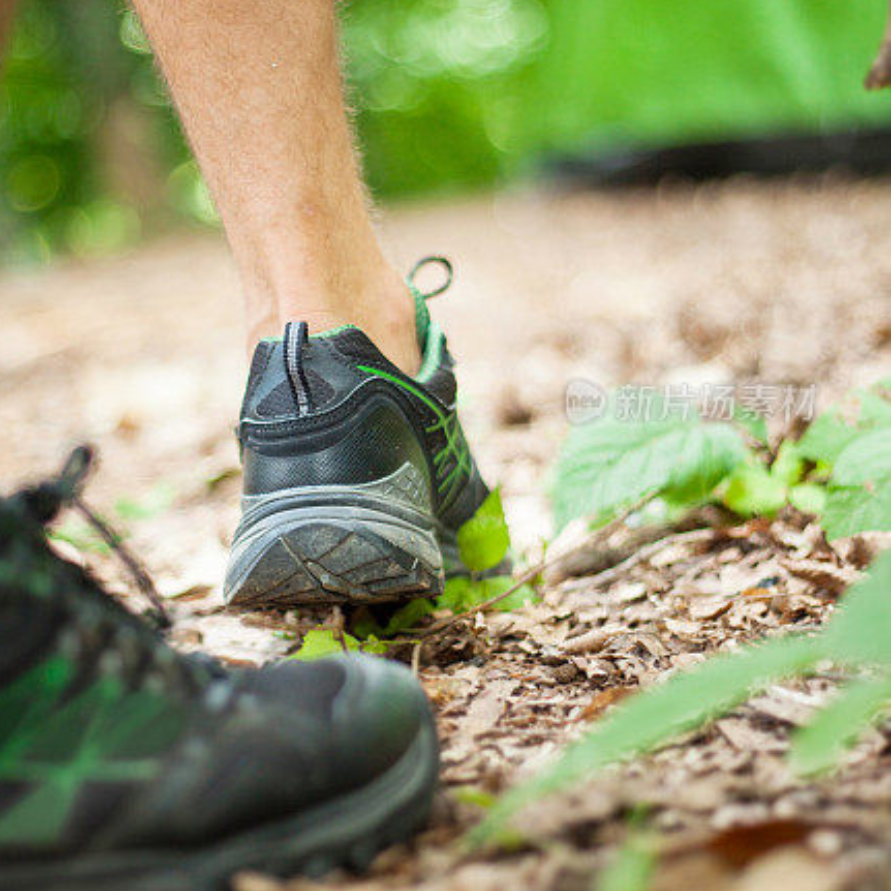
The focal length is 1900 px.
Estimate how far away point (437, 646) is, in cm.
84.3
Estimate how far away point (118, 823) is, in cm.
59.6
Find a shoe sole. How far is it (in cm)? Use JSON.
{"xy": [331, 552], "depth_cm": 79.5}
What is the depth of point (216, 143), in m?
0.864
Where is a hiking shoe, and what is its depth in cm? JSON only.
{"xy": [350, 470], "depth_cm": 81.5}
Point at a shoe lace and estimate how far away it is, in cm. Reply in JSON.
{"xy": [112, 615], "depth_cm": 64.3}
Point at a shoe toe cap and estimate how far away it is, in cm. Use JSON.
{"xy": [375, 716], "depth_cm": 64.0}
